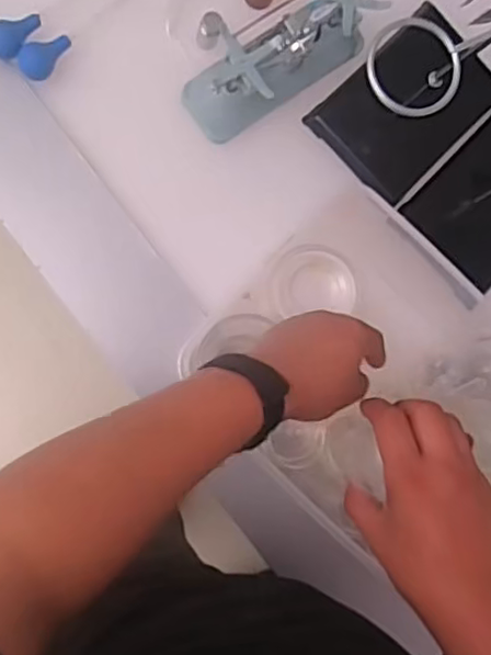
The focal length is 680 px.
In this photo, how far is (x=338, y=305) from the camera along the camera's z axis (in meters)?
0.686

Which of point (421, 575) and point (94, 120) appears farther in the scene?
point (94, 120)

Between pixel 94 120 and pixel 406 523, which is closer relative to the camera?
pixel 406 523

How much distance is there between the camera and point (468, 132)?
0.753 m

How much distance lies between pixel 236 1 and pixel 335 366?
41.8cm

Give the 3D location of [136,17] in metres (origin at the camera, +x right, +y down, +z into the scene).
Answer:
(-0.108, -0.308, 0.674)

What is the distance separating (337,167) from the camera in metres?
0.698

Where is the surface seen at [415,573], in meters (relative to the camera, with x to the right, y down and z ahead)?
(0.112, 0.162, 0.457)

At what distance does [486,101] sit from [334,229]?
0.794 feet

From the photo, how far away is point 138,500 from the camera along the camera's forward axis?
0.371m

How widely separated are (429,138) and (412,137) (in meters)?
0.020

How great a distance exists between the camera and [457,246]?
2.791ft

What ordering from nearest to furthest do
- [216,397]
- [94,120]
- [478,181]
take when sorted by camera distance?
1. [216,397]
2. [94,120]
3. [478,181]

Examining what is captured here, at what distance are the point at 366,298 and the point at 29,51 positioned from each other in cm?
40.9

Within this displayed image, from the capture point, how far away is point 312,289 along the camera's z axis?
0.678 meters

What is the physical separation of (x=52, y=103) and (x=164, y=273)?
0.198 metres

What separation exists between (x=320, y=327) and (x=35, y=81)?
0.367m

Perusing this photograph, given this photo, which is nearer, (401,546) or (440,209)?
(401,546)

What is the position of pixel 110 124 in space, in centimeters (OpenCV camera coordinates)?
(-13.3, -20.0, 66.6)

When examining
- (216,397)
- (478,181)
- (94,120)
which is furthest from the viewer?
(478,181)

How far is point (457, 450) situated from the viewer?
19.33 inches

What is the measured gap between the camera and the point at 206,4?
2.293ft

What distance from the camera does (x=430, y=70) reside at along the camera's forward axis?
72.5 centimetres
